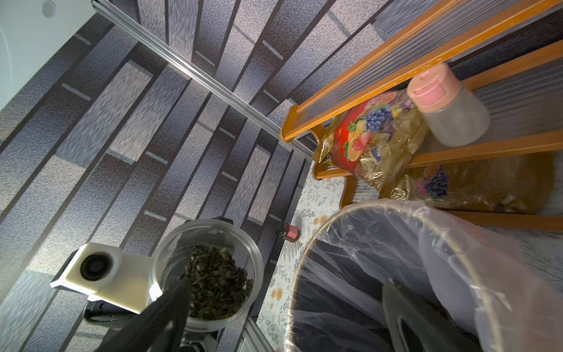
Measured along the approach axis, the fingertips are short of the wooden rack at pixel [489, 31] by 0.161 metres.
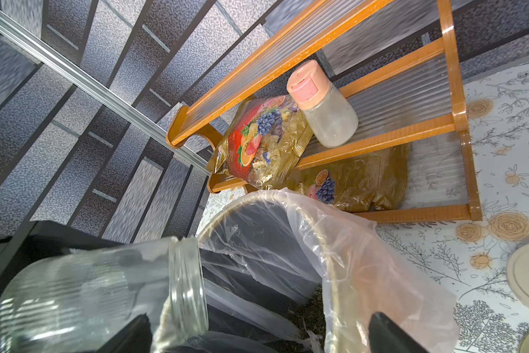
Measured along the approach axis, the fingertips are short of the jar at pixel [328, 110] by 0.263 metres.
